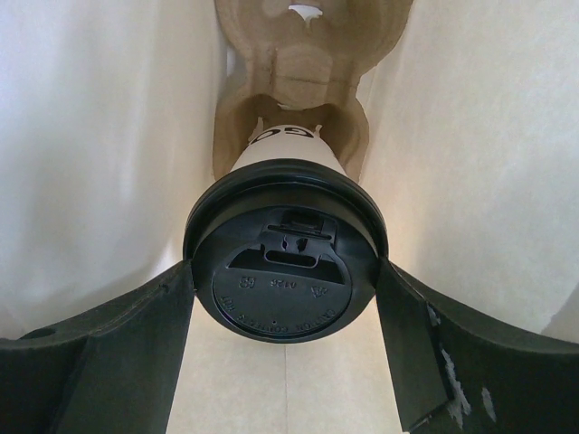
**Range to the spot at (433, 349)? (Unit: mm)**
87mm.

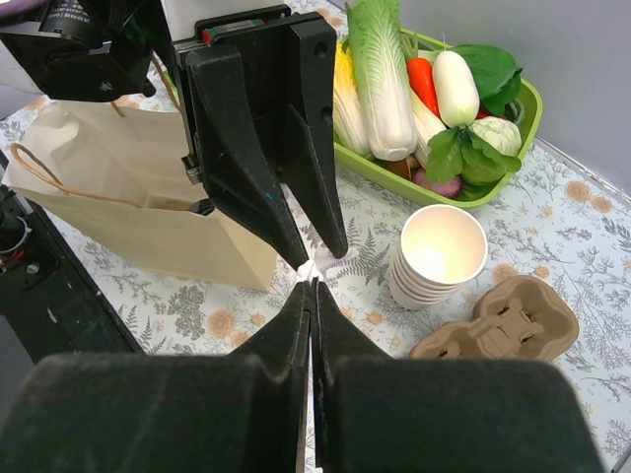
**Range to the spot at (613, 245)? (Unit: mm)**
594mm.

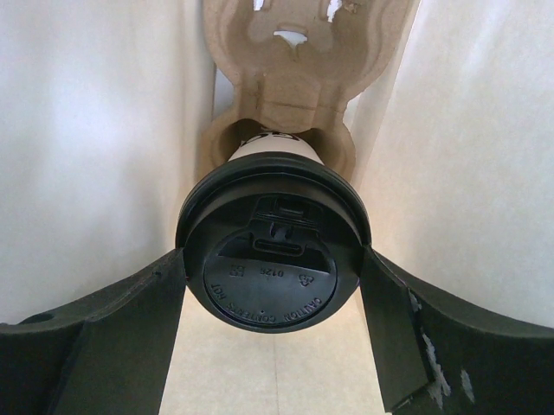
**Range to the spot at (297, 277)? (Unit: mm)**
140mm.

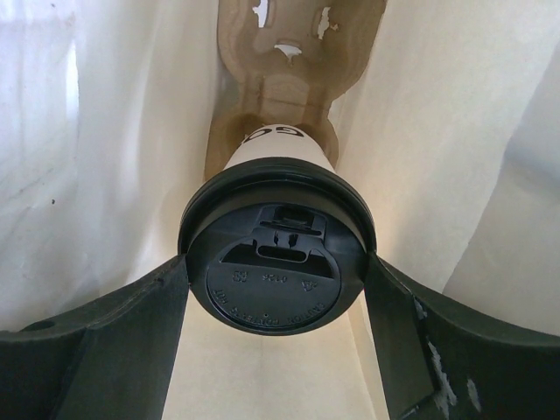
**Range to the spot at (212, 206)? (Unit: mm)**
137mm.

